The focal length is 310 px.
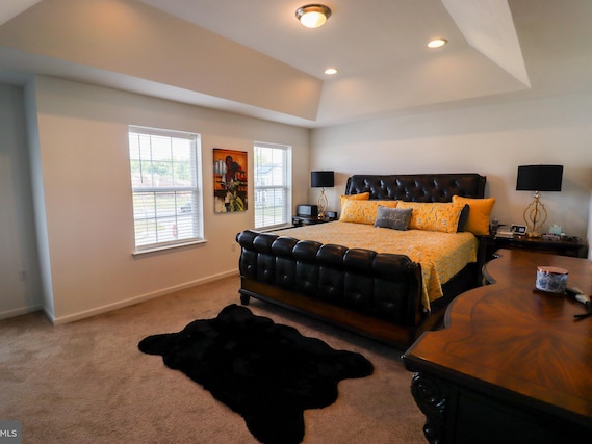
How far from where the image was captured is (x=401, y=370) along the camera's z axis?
2394mm

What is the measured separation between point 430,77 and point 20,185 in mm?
4702

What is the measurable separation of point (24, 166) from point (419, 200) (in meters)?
4.85

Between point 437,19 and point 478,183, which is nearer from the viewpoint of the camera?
point 437,19

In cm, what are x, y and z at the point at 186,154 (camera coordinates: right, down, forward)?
(-144, -89, 403)

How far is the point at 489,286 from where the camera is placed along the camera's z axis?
1.56 metres

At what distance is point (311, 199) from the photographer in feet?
19.9

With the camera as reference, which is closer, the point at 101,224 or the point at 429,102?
the point at 101,224

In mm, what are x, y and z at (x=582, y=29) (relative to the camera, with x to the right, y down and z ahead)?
(1779, -1201, 2030)

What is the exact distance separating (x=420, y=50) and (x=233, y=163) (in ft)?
8.77

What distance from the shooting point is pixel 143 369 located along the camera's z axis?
233cm

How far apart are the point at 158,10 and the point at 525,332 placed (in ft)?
10.6

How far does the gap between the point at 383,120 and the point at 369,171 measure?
82cm

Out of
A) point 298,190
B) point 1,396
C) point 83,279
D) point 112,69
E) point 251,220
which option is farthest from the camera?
point 298,190

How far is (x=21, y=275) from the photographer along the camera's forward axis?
317 cm

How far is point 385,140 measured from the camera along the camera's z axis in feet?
16.7

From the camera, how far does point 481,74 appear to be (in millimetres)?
3564

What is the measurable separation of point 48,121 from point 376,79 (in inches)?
145

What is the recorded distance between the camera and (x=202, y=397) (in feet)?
6.76

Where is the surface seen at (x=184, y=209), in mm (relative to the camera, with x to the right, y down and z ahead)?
(-1485, -168, 4075)

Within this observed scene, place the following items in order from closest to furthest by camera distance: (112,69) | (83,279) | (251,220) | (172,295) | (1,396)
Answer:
(1,396) → (112,69) → (83,279) → (172,295) → (251,220)

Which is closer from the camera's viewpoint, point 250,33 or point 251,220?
point 250,33

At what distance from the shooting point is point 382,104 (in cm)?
438
